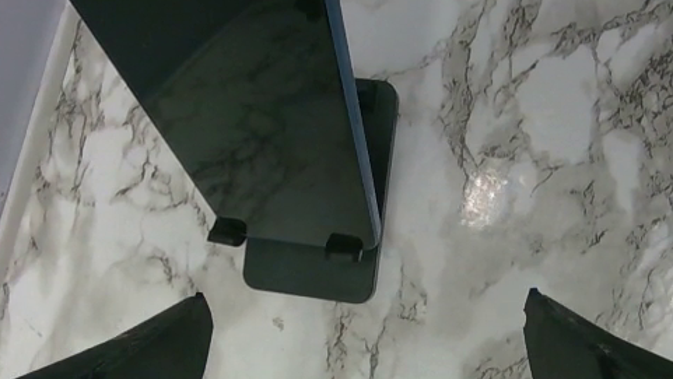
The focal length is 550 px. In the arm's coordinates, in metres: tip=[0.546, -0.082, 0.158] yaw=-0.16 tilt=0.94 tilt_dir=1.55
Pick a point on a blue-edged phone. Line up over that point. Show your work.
Blue-edged phone: pixel (217, 69)
Where the gripper would land: (426, 291)
Offset right in the picture ≈ -0.040 m
Offset up in the picture ≈ 0.067 m
Picture right, in the arm's axes = (cos(yaw), sin(yaw)) = (cos(-0.16), sin(-0.16)) = (0.987, -0.159)
Picture up, in the arm's axes = (-sin(yaw), cos(yaw)) = (0.159, 0.987)
Move = offset right · picture right + offset up · picture up = -0.040 · (0.987, -0.159) + 0.067 · (0.159, 0.987) = (-0.029, 0.072) m
New position = tip + move = (0.546, -0.082) + (-0.029, 0.072) = (0.517, -0.010) m
Distance to move = √((-0.029)² + 0.072²) = 0.078 m
Lined up before moving (within 0.02 m)? 0.078 ≥ 0.02, so no
